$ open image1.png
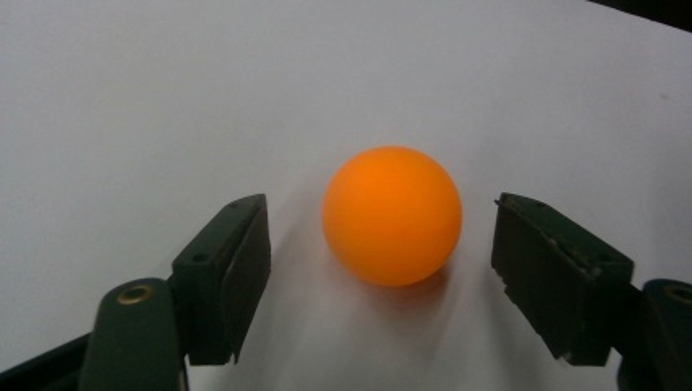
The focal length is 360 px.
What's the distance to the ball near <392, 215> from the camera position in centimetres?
around 8.7 centimetres
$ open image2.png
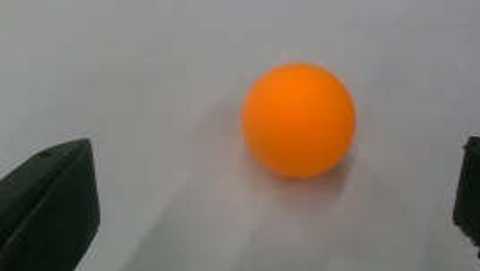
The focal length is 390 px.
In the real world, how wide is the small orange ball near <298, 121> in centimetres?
around 3.7 centimetres
